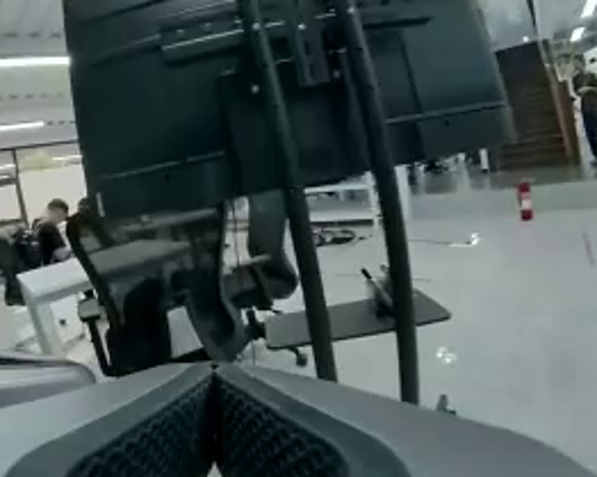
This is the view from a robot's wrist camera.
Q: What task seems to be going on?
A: Unclear; perhaps moving through an office
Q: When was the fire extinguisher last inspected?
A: The photo can't show when it was last inspected.
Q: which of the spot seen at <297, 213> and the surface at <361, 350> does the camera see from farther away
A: the surface at <361, 350>
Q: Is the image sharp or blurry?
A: Somewhat blurry
